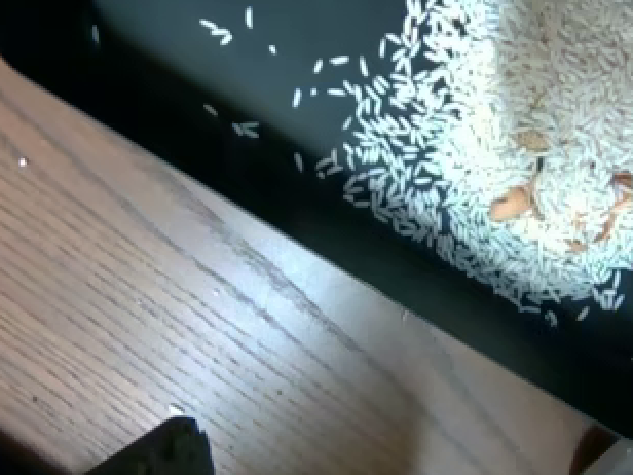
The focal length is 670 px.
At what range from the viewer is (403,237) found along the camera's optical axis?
24.7 cm

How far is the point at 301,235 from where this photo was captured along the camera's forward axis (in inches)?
8.83

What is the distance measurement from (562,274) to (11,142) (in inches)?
8.42

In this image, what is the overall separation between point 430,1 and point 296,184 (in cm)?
8.1

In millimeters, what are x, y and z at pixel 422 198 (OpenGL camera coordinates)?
(39, 14, -242)

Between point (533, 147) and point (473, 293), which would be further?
point (473, 293)

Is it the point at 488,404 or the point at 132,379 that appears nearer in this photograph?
the point at 488,404

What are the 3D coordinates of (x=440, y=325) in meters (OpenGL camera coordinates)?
(0.041, -0.028, -0.213)

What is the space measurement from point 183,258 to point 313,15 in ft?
0.346

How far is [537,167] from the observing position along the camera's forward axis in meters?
0.223

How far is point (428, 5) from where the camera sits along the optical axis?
225 millimetres

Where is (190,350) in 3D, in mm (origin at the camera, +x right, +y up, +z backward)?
(-48, -45, -282)

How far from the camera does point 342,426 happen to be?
277 millimetres

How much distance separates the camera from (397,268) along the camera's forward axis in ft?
0.778

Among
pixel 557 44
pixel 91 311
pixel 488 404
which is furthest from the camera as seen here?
pixel 91 311

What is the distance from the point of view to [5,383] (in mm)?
304

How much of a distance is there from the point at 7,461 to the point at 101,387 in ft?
0.178

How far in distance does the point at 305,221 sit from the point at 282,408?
87 millimetres

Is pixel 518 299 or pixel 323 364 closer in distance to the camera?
pixel 518 299

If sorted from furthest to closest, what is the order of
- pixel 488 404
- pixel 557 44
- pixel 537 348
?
pixel 488 404 → pixel 537 348 → pixel 557 44

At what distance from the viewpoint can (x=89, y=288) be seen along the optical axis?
0.936 feet

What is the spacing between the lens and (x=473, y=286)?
24.5 centimetres

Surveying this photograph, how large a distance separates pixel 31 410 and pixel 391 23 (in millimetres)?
217
